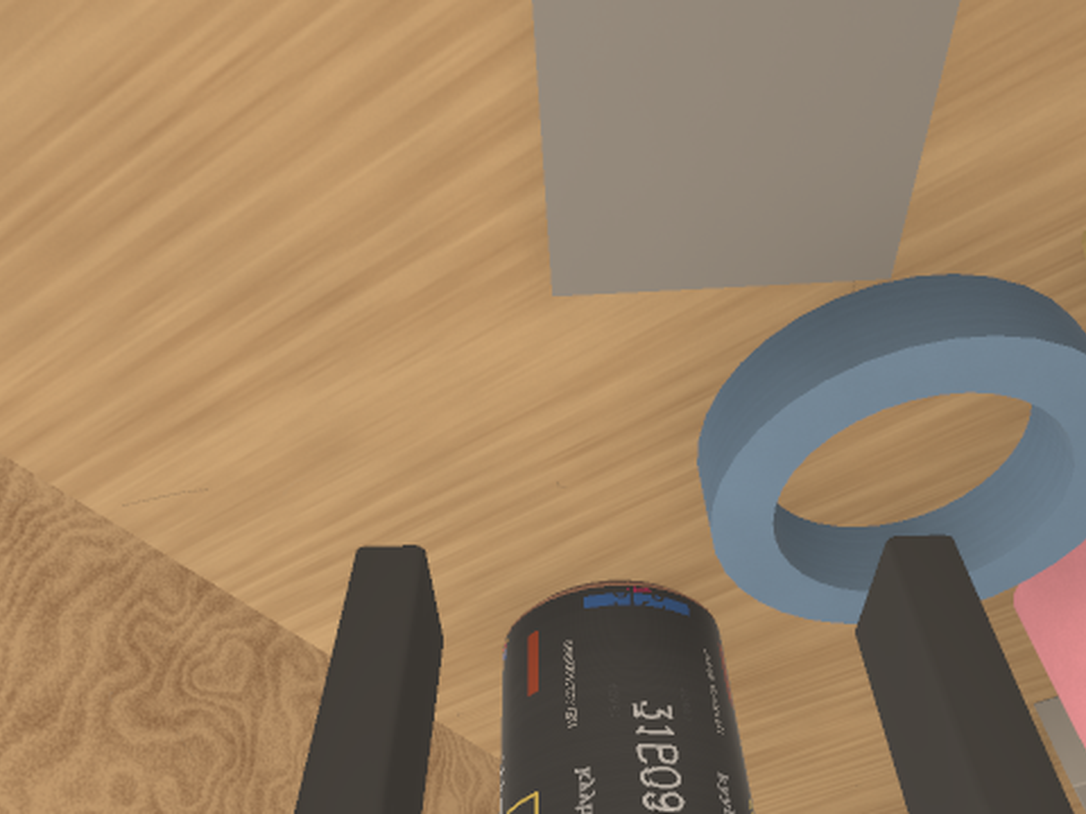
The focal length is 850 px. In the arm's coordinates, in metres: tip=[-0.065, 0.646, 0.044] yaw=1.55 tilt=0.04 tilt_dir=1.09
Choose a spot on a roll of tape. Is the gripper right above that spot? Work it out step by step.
Roll of tape: at (890, 367)
Where the gripper would land: (609, 255)
Gap right in the image ~ 0.060 m
Gap up in the image ~ -0.019 m
Image right, in the arm's axes = (cos(yaw), sin(yaw)) = (cos(1.55), sin(1.55)) = (0.021, 1.000)
Image up, in the arm's axes = (-sin(yaw), cos(yaw)) = (-1.000, 0.021)
Move = gap right * image right + gap up * image up = 0.060 * (0.021, 1.000) + (-0.019) * (-1.000, 0.021) = (0.020, 0.060) m
Goal = tip + move = (-0.065, 0.646) + (0.020, 0.060) = (-0.045, 0.706) m
Distance to move = sqrt(0.020**2 + 0.060**2) = 0.063 m
Lined up (within 0.02 m)? 0.063 >= 0.02, so no
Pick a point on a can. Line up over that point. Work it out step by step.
Can: at (618, 706)
Where the gripper would land: (609, 255)
Gap right in the image ~ 0.001 m
Gap up in the image ~ -0.120 m
Image right, in the arm's axes = (cos(yaw), sin(yaw)) = (cos(1.55), sin(1.55)) = (0.021, 1.000)
Image up, in the arm's axes = (-sin(yaw), cos(yaw)) = (-1.000, 0.021)
Move = gap right * image right + gap up * image up = 0.001 * (0.021, 1.000) + (-0.120) * (-1.000, 0.021) = (0.120, -0.002) m
Goal = tip + move = (-0.065, 0.646) + (0.120, -0.002) = (0.055, 0.644) m
Distance to move = sqrt(0.120**2 + (-0.002)**2) = 0.120 m
Lined up before the move (within 0.02 m)? 0.120 >= 0.02, so no
